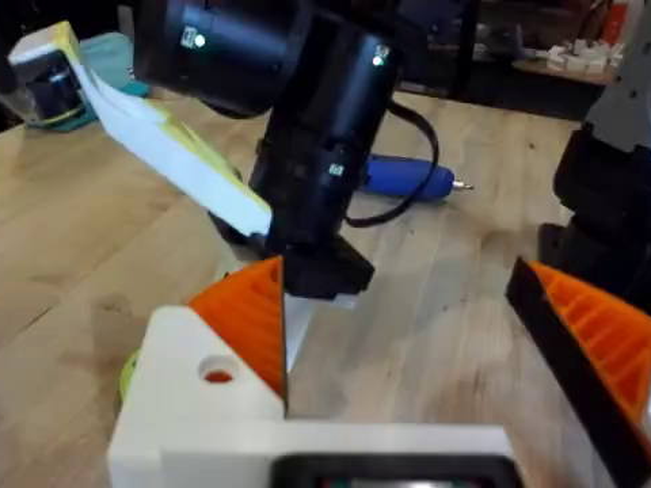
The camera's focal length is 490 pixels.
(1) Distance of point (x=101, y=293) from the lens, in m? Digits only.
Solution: 0.414
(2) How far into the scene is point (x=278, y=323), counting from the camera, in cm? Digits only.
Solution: 13.0
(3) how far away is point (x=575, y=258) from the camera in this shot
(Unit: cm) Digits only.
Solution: 42.2
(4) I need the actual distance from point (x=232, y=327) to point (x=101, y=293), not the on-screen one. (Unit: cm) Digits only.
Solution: 33.9
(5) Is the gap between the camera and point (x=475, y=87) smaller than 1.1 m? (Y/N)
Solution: N
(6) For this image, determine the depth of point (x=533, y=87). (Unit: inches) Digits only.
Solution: 74.1
